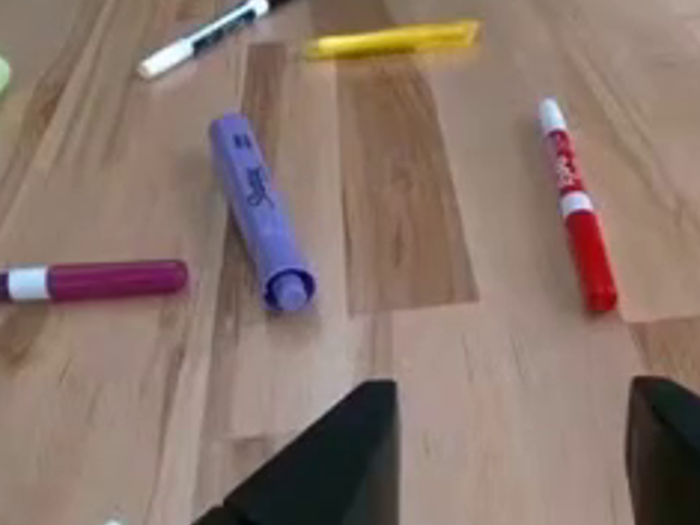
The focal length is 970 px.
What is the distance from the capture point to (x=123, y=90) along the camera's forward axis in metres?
0.473

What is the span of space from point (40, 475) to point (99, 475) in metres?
0.017

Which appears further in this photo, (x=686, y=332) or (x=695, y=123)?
(x=695, y=123)

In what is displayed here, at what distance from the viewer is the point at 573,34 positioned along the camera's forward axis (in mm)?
480

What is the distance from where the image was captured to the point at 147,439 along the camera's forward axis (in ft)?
0.929

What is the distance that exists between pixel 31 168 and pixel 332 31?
0.175 m

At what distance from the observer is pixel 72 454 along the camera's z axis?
283 millimetres

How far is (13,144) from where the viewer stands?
44.1 cm

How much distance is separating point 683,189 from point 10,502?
0.834 ft

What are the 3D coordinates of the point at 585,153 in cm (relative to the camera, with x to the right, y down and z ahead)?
(9.7, -4.4, 38.6)

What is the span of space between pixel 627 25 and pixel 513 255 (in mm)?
206

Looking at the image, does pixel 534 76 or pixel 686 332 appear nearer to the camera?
pixel 686 332

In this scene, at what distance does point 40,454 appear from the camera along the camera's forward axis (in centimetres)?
28.4

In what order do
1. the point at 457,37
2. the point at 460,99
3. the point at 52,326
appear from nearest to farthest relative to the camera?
the point at 52,326
the point at 460,99
the point at 457,37

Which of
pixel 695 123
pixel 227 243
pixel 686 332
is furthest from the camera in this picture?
pixel 695 123

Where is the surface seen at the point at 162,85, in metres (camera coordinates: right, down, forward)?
(-0.089, -0.086, 0.475)

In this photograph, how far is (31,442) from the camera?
288 mm

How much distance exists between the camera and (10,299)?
34.2 centimetres

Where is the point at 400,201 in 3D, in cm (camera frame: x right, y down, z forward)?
(2.1, -2.4, 37.1)

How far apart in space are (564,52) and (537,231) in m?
0.156

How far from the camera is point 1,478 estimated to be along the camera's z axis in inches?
10.97

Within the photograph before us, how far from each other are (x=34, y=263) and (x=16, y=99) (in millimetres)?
146
